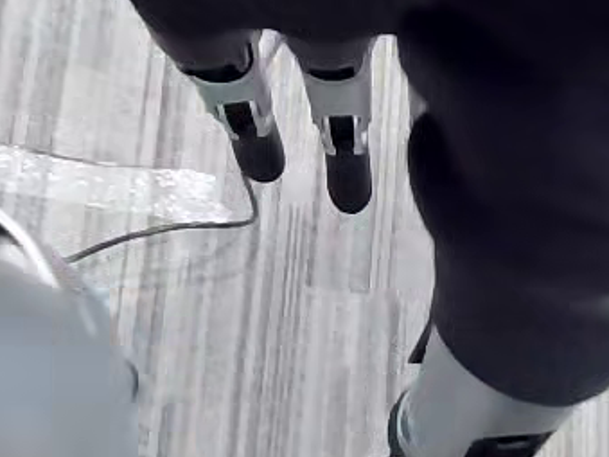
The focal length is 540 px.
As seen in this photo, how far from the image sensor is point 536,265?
2.38 inches

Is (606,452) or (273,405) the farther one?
(606,452)

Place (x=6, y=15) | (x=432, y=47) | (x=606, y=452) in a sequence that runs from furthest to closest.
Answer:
1. (x=606, y=452)
2. (x=6, y=15)
3. (x=432, y=47)

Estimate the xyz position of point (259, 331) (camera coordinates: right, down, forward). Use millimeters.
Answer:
(-50, 120, 637)

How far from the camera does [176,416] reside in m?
0.596

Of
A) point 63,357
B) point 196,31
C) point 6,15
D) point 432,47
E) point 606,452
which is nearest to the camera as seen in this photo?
point 432,47

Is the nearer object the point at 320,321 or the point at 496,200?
the point at 496,200

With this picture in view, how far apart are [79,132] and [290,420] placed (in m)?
0.370

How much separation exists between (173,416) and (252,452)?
95 millimetres

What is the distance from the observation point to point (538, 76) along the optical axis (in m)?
0.048

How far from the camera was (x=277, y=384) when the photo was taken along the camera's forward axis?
0.633m

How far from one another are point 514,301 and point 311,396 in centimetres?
60.8

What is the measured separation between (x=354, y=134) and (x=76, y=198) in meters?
0.499

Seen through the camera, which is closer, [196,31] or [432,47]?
[432,47]

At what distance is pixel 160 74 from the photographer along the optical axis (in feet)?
2.049

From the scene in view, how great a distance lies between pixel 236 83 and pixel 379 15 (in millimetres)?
70

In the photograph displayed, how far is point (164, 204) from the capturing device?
625mm

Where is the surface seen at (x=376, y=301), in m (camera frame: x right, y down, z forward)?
(0.091, 0.094, 0.687)

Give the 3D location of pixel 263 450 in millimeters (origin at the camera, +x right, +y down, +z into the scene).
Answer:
(-46, 251, 617)

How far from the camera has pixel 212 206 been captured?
2.095 feet

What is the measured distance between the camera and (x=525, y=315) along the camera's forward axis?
6.7cm

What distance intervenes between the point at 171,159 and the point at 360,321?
282 millimetres

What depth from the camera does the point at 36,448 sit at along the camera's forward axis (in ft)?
0.627
